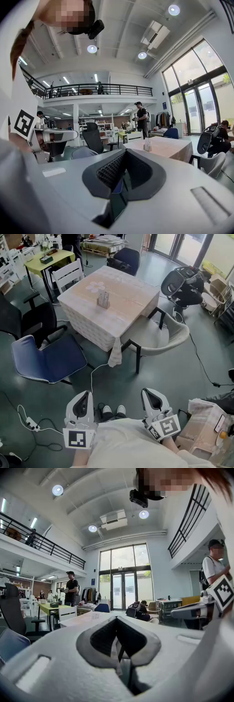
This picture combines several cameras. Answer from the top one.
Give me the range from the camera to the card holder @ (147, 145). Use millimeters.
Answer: The card holder @ (147, 145) sits about 672 millimeters away.
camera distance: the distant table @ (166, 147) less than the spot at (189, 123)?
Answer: Yes.
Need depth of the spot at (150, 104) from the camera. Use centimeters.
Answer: Close to 524.8 centimeters.
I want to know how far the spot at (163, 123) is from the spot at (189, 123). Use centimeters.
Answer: roughly 142.7 centimeters
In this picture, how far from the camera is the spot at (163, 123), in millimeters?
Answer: 3493 millimeters or so.
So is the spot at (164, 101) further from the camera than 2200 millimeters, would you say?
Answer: Yes.
